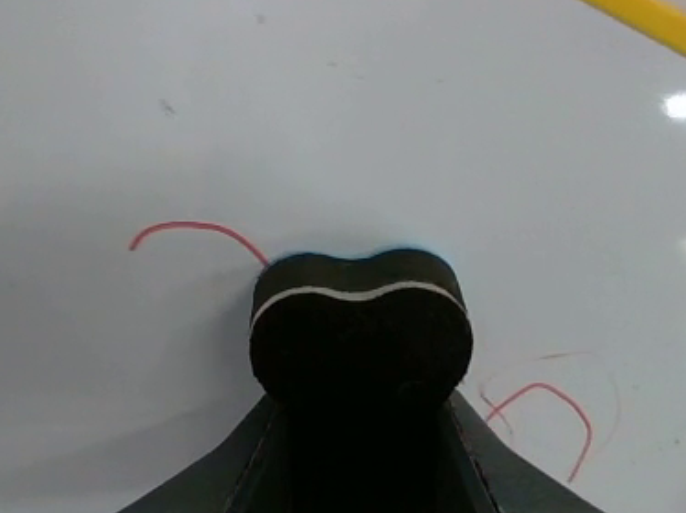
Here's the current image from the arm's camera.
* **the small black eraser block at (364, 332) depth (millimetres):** 124
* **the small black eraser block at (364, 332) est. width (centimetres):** 4
